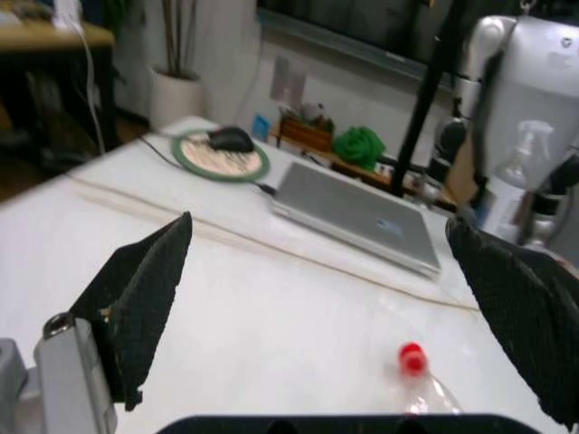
measured depth of the red cap at column 411, row 358	0.33m.
the point at column 370, row 68 camera distance	2.10m.
farther from viewpoint the point at column 521, row 111 vs the point at column 172, row 31	The point at column 172, row 31.
